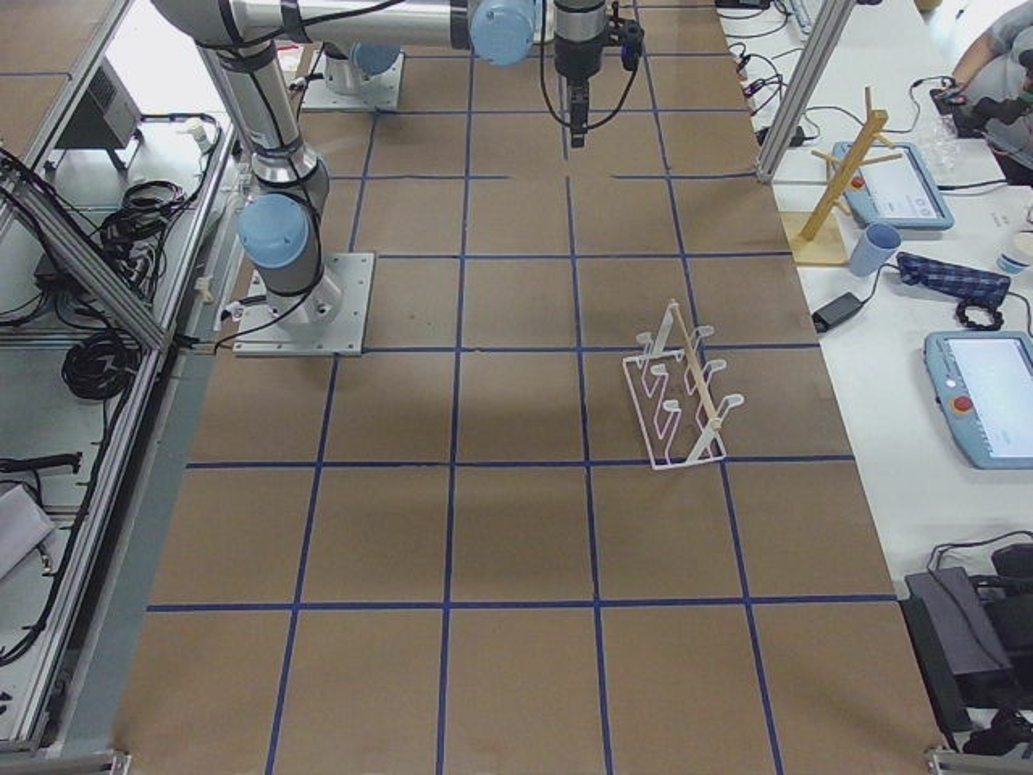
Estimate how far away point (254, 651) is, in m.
0.914
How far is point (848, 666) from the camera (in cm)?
89.5
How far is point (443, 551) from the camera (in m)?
0.986
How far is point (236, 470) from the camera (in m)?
1.057
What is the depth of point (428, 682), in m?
0.893
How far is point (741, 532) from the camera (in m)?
0.998
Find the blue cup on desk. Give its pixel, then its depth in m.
(878, 241), 1.309 m
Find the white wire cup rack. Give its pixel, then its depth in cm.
(670, 377), 114.6 cm
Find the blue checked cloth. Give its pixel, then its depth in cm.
(946, 278), 130.8 cm
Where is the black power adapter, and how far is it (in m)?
(835, 312), 1.287 m
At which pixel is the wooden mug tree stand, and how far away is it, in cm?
(817, 234), 139.2 cm
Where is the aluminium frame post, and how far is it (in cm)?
(828, 33), 110.2 cm
